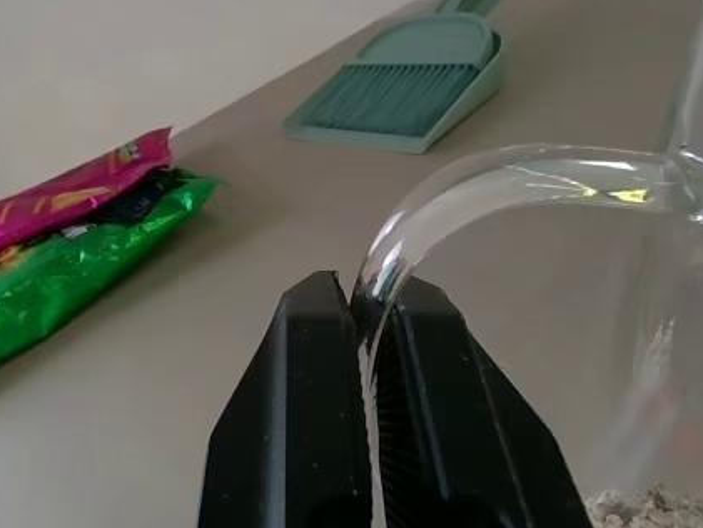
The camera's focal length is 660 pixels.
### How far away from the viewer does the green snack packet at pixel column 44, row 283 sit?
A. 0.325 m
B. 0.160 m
A

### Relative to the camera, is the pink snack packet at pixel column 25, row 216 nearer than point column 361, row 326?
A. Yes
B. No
B

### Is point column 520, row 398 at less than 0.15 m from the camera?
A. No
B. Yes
B

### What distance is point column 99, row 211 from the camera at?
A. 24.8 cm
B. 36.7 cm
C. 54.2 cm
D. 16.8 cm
B

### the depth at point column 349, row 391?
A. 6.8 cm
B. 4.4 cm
A

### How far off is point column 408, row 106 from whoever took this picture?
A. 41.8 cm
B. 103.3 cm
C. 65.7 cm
A

